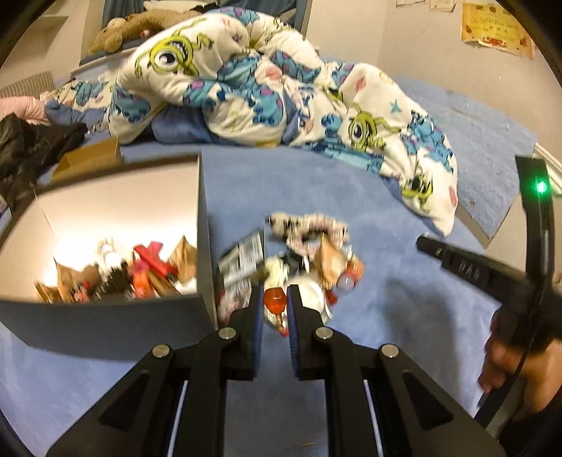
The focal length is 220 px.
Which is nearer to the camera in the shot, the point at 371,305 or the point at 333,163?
the point at 371,305

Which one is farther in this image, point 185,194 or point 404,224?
point 404,224

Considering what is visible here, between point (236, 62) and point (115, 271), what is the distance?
67.0 centimetres

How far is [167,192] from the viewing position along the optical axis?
26.2cm

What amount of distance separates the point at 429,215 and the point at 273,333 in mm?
412

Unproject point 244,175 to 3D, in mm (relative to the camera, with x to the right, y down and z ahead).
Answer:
(-68, -134, 469)

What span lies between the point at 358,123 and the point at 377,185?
0.852 feet

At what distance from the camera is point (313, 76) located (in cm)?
61.8

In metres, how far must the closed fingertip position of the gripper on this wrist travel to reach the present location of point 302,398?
0.13

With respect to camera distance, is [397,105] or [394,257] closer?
[394,257]

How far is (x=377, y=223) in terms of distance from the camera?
15.02 inches

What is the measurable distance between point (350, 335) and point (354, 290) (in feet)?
0.21

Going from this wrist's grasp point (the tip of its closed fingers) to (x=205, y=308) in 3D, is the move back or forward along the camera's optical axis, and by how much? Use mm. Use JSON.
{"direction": "back", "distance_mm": 20}

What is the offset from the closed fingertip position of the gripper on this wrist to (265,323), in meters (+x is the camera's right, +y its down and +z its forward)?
(-0.010, 0.061, 0.094)

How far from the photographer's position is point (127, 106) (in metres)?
0.47

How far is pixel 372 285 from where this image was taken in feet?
0.89

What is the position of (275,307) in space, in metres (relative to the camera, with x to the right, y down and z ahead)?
(0.000, 0.040, 0.117)

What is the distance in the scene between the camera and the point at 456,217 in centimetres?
46.5

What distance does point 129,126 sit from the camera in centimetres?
53.3

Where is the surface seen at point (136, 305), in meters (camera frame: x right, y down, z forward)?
(-0.076, 0.038, 0.095)

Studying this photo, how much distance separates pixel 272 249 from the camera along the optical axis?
30.6 cm

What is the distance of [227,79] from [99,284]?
24.89 inches

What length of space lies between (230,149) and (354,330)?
22.33 inches

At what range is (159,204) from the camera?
0.27 metres

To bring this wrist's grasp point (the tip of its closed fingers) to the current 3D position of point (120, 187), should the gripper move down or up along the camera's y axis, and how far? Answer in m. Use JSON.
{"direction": "up", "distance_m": 0.100}

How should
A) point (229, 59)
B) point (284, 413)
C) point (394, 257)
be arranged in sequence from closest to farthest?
point (284, 413) → point (394, 257) → point (229, 59)

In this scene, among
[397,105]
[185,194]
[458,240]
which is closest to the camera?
[185,194]
